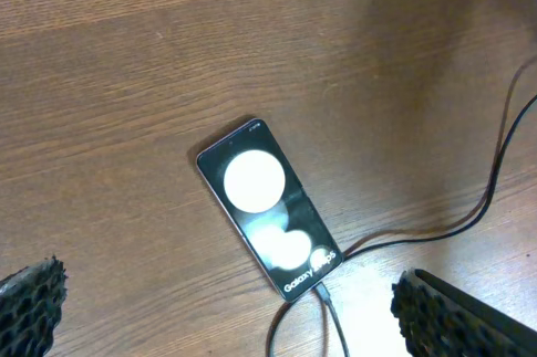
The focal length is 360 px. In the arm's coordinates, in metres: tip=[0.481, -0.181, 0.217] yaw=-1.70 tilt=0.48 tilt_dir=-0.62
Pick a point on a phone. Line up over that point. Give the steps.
Phone: at (248, 172)
Going straight down, the gripper lands at: (174, 188)
Gap right in the picture ≈ 0.064 m
Gap up in the picture ≈ 0.014 m
Picture right, in the arm's axes = (cos(yaw), sin(yaw)) = (cos(-1.70), sin(-1.70)) = (-0.129, -0.992)
Picture up, in the arm's axes = (-sin(yaw), cos(yaw)) = (0.992, -0.129)
Move = gap right * picture right + gap up * picture up = 0.064 * (-0.129, -0.992) + 0.014 * (0.992, -0.129) = (0.006, -0.065) m
Target = tip + move = (0.481, -0.181) + (0.006, -0.065) = (0.487, -0.246) m
Distance to move = sqrt(0.006^2 + (-0.065)^2) = 0.065 m
Lined up before moving (within 0.02 m)? 0.065 >= 0.02, so no
